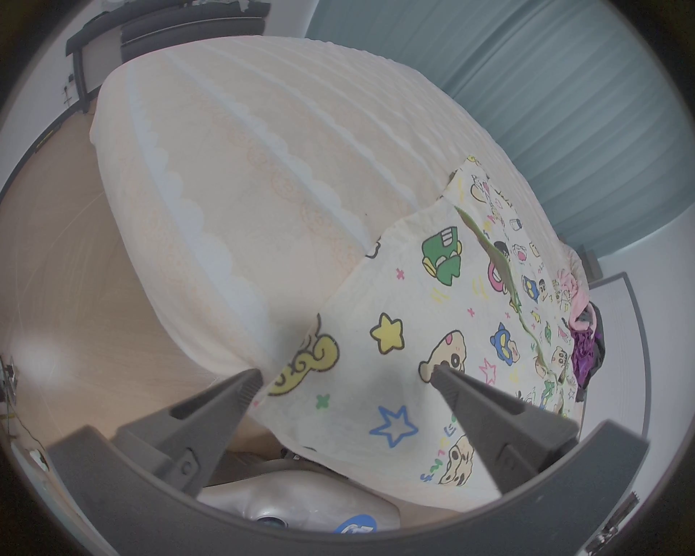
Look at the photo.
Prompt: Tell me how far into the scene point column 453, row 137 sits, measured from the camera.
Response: About 12.3in

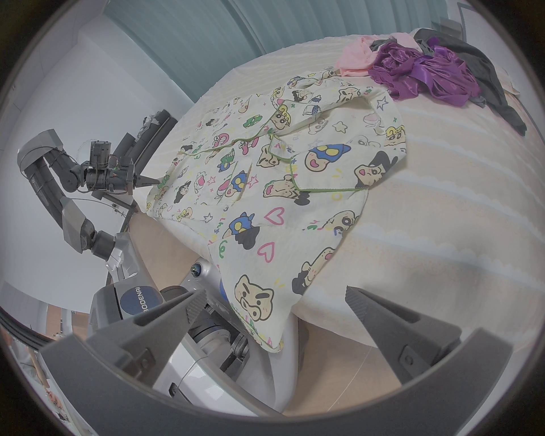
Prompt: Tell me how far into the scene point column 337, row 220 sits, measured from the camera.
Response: About 5.4in

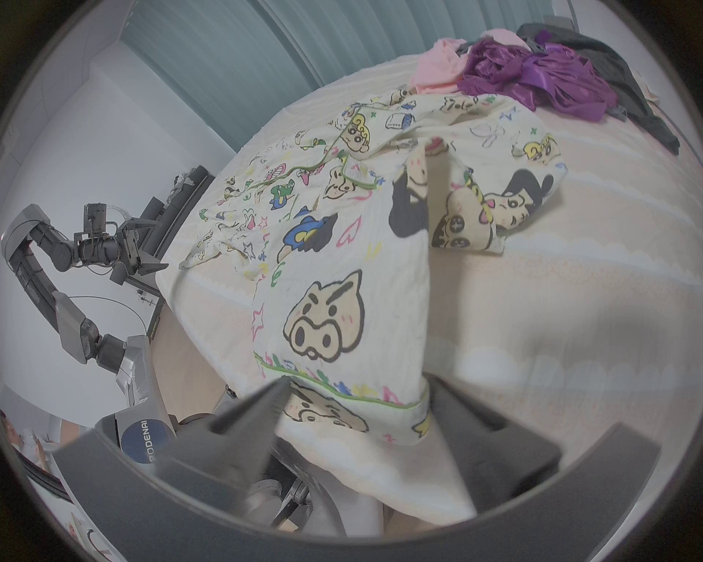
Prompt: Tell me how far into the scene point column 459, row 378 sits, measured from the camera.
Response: About 3.1in

